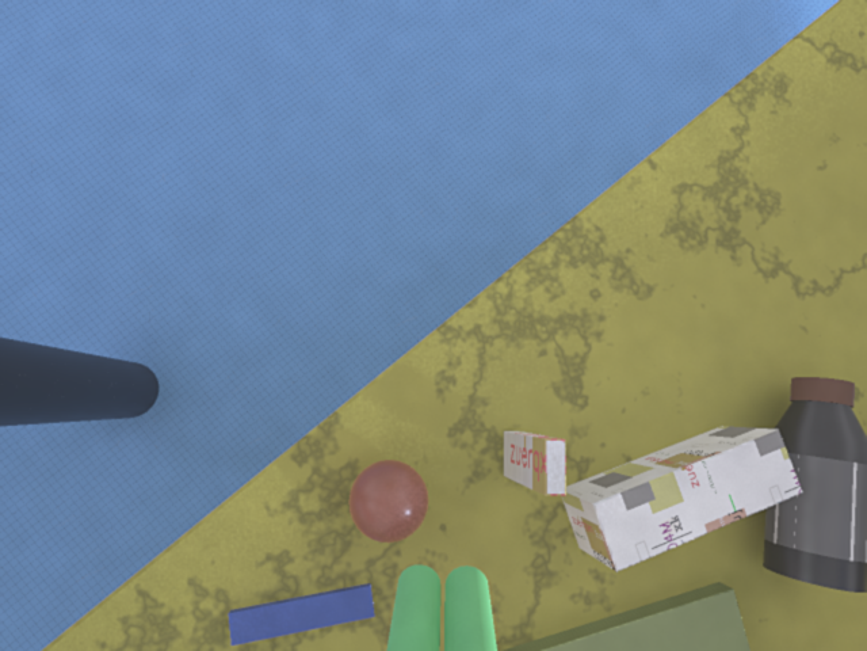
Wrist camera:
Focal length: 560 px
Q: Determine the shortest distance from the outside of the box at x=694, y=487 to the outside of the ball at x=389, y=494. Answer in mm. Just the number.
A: 76
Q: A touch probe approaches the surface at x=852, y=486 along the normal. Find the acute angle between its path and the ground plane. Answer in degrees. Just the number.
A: 89
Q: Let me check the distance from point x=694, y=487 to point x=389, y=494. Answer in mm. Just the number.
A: 150
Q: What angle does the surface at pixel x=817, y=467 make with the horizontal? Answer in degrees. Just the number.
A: 43
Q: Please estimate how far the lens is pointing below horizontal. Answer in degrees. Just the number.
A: 79
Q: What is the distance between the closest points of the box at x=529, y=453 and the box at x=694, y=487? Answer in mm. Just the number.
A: 23
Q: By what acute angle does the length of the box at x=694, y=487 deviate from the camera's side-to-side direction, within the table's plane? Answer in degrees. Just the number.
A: 19
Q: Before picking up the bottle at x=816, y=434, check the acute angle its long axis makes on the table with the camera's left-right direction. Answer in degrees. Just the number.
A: 81
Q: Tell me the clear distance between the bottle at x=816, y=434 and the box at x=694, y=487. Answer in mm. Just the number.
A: 5
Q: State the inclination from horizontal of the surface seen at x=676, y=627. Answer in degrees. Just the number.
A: 0
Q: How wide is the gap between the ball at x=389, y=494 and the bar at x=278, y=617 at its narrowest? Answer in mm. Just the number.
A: 28
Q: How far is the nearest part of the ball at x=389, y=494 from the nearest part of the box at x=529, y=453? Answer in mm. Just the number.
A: 45
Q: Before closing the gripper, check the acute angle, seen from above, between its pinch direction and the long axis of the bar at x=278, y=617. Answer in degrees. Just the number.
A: 9
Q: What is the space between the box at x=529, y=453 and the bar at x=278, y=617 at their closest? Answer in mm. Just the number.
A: 90
